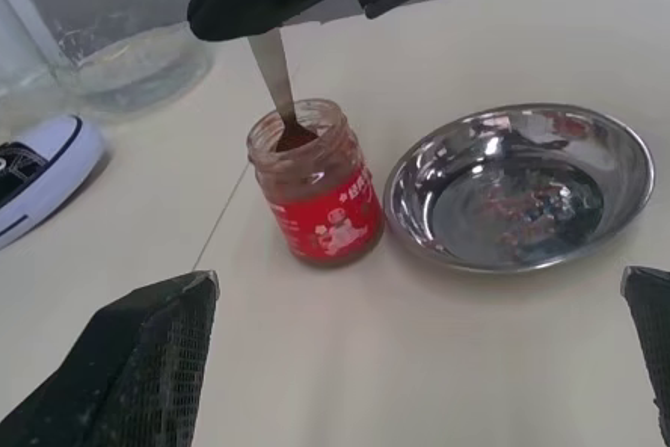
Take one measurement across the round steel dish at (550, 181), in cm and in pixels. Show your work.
Actual size: about 13.7 cm
Edge pixels: (386, 215), (652, 161)
Size in the image = sqrt((652 - 386)^2 + (215 - 161)^2) = 271 px
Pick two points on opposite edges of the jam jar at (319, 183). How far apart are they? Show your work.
Actual size: about 5.4 cm
Edge pixels: (269, 204), (365, 164)
Size in the image = sqrt((365 - 269)^2 + (204 - 164)^2) = 104 px
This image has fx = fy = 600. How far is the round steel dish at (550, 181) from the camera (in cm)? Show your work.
Depth = focal length * actual size / size in the image = 600 * 13.7 / 271 = 30.3 cm
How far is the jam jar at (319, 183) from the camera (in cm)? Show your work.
Depth = focal length * actual size / size in the image = 600 * 5.4 / 104 = 31.2 cm
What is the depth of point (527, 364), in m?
0.26
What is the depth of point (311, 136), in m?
0.30
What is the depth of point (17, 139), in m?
0.49
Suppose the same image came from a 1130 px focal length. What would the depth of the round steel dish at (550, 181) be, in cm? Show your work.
Depth = focal length * actual size / size in the image = 1130 * 13.7 / 271 = 57.1 cm
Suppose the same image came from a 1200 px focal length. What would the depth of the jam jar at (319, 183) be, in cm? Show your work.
Depth = focal length * actual size / size in the image = 1200 * 5.4 / 104 = 62.3 cm
